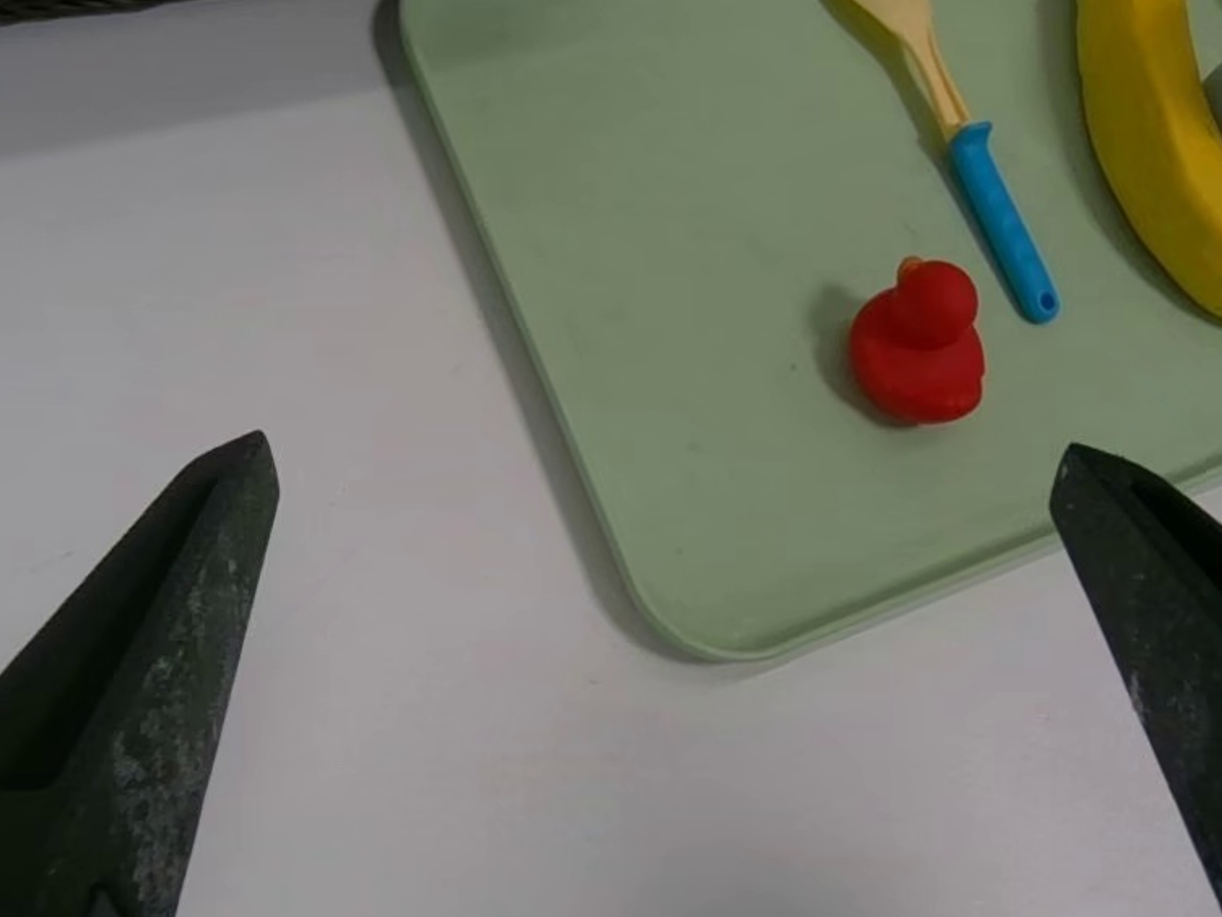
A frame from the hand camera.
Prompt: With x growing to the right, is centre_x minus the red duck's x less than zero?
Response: Yes

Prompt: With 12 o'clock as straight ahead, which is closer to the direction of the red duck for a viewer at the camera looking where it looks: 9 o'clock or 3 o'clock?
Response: 3 o'clock

